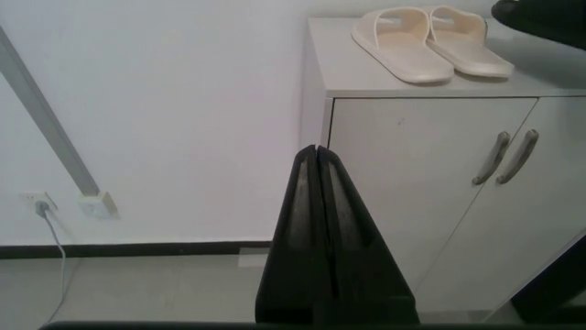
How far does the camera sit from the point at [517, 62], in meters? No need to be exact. About 0.35 m.
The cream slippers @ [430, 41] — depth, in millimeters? Its depth is about 335 mm.
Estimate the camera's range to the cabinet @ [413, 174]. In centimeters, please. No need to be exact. Estimated at 36 cm.
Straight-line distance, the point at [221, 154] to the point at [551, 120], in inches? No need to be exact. Close to 21 in.
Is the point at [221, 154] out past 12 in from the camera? yes
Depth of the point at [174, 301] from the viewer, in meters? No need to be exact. Estimated at 0.75 m.
